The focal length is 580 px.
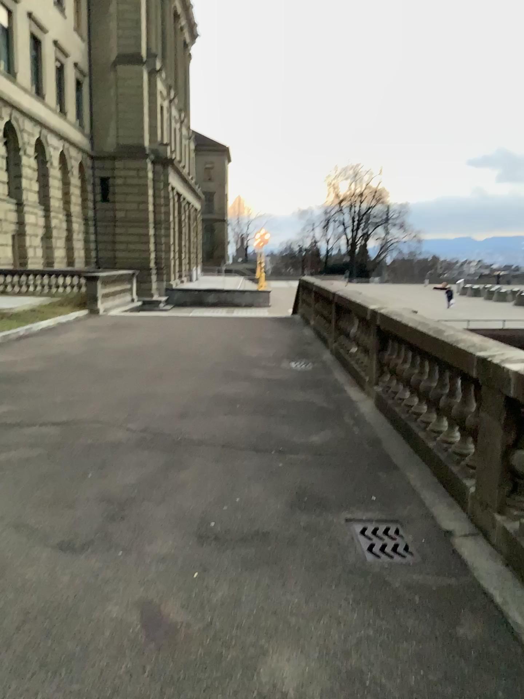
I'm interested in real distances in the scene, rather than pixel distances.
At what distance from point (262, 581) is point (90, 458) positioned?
6.36 feet

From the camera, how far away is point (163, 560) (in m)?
3.01

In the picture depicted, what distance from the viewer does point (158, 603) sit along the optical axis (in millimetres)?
2637

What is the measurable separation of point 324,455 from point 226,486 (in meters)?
1.00

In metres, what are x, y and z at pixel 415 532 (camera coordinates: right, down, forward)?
(0.93, 1.15, 3.50)

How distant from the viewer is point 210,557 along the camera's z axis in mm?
3074

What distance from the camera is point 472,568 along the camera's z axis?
3098 millimetres

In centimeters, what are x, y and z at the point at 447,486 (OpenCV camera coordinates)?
(133, 102, 413)

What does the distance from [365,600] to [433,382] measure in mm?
2211

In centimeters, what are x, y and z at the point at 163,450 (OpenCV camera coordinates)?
(-76, 85, 457)

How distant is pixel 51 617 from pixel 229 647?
0.77 meters

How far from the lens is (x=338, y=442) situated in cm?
498

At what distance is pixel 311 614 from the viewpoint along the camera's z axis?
264 cm

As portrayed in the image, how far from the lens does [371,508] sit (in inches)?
150

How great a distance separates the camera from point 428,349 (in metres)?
4.64

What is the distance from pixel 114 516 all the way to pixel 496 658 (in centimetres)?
213

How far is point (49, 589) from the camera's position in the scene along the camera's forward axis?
8.77 feet
